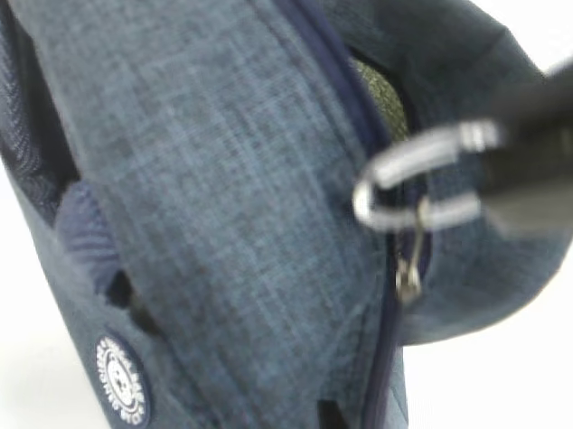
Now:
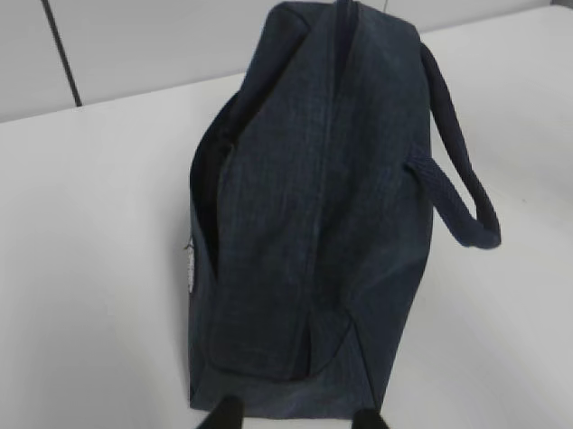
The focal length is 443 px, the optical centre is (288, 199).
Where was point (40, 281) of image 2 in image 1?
out of view
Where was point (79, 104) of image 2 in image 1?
out of view
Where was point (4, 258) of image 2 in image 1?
out of view
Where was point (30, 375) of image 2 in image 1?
out of view
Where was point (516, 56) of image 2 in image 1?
out of view
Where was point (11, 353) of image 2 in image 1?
out of view
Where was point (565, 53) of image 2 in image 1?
out of view
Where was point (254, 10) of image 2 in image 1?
out of view
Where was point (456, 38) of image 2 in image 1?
out of view
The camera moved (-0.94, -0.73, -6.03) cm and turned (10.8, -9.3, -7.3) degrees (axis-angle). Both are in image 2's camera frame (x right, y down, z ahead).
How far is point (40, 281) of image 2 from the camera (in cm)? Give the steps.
Match in image 1: out of view, so can't triangulate
Depth ≈ 36.3 cm
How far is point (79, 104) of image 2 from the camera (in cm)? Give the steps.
Match in image 1: out of view, so can't triangulate
Depth ≈ 50.8 cm
